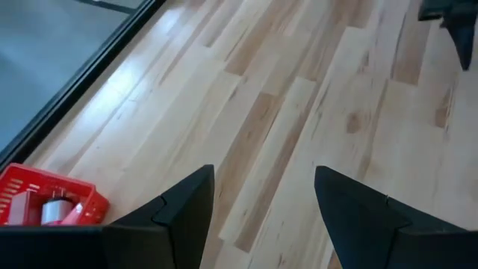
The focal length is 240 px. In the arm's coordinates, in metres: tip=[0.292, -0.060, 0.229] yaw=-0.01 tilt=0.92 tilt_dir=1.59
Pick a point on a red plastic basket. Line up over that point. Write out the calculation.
Red plastic basket: at (22, 178)
Where the gripper would land: (256, 249)
Offset right in the image ≈ -0.336 m
Offset up in the image ≈ 0.092 m
Image right, in the arm's axes = (cos(yaw), sin(yaw)) = (cos(-0.01), sin(-0.01)) = (1.000, -0.010)
Image up, in the arm's axes = (-sin(yaw), cos(yaw)) = (0.010, 1.000)
Move = offset right * image right + offset up * image up = -0.336 * (1.000, -0.010) + 0.092 * (0.010, 1.000) = (-0.335, 0.095) m
Target = tip + move = (0.292, -0.060) + (-0.335, 0.095) = (-0.043, 0.035) m
Distance to move = sqrt((-0.335)^2 + 0.095^2) = 0.348 m
Already lined up (within 0.02 m)? 0.348 >= 0.02, so no
